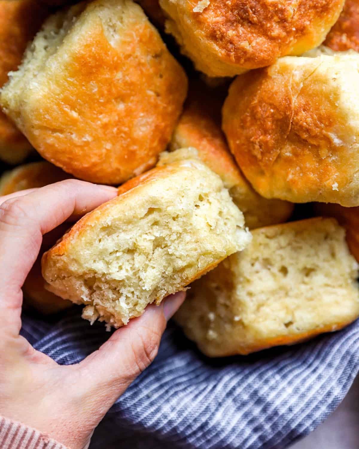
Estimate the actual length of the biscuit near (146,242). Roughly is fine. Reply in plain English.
The physical length of the biscuit near (146,242) comes to roughly 6 centimetres.
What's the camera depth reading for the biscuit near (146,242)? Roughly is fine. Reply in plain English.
The z-distance from the camera to the biscuit near (146,242) is 21 centimetres.
